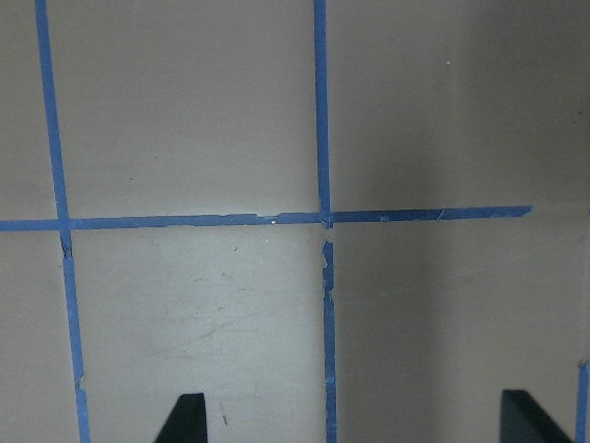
The camera depth at the surface at x=237, y=95 is 0.422m.
The surface at x=208, y=35 has a depth from the camera of 0.417m.
The surface at x=323, y=137 and the surface at x=208, y=35 sit about 0.129m from each other.
